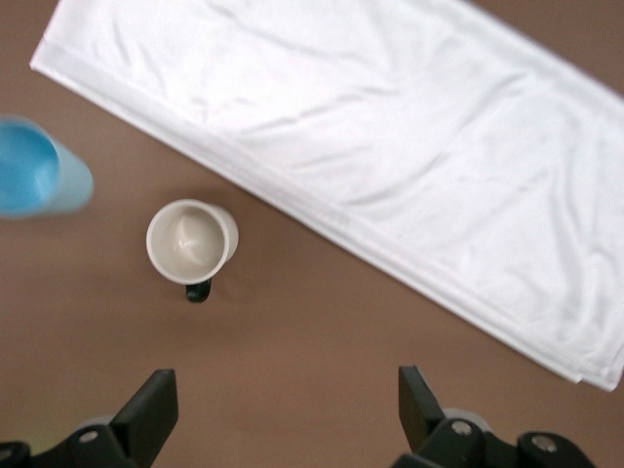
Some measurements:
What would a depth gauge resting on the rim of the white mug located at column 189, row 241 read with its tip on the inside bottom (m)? 0.08 m
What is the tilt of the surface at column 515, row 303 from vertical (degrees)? 89 deg
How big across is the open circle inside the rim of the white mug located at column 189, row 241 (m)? 0.09 m
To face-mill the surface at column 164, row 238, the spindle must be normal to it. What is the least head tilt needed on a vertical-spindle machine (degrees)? 86 deg
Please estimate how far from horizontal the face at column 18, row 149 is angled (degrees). 70 deg
